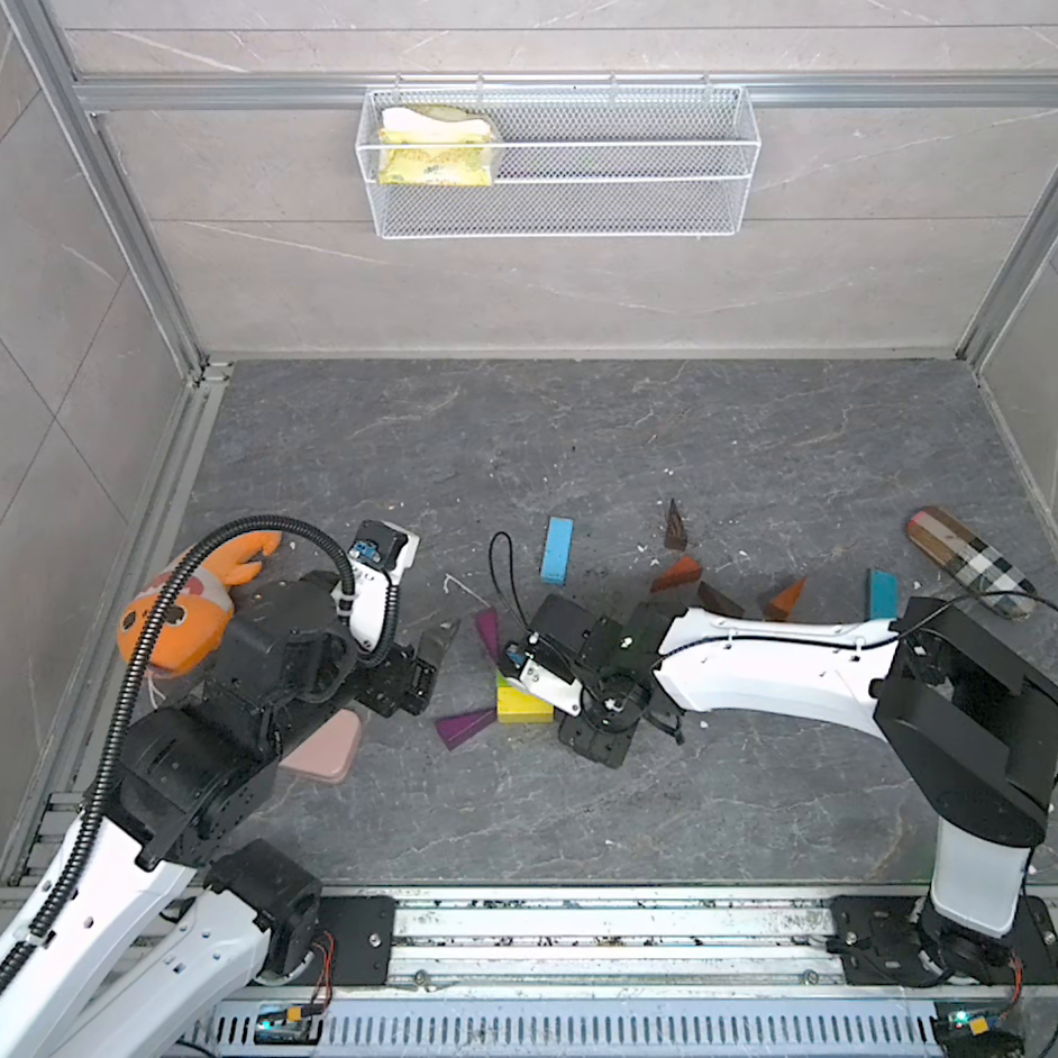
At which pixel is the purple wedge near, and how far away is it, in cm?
(456, 729), 85.8 cm
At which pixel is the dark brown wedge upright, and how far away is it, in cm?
(676, 537), 100.4 cm
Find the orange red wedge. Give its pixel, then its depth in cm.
(687, 571), 97.1 cm
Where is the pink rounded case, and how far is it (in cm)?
(330, 755), 83.9 cm
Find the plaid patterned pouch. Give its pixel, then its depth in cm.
(982, 572), 96.8 cm
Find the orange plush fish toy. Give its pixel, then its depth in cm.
(204, 604), 88.4 cm
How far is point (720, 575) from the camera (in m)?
0.999
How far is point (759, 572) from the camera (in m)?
0.998
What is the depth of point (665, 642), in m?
0.627
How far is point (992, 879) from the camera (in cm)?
57.1
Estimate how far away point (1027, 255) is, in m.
1.103
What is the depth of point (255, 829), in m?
0.817
